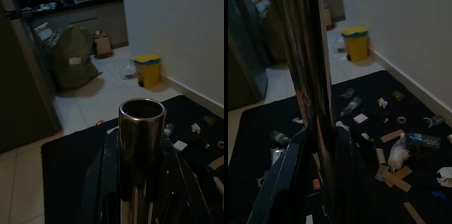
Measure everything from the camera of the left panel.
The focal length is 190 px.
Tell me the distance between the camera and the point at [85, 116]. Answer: The camera's distance to the point at [85, 116] comes out to 1.368 m.
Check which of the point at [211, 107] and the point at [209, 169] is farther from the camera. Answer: In terms of distance to the camera, between the point at [211, 107] and the point at [209, 169] the larger belongs to the point at [211, 107].
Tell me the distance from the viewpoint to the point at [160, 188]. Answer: The point at [160, 188] sits 0.074 m from the camera.
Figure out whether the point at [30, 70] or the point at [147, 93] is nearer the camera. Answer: In the comparison between the point at [147, 93] and the point at [30, 70], the closer to the camera is the point at [30, 70].
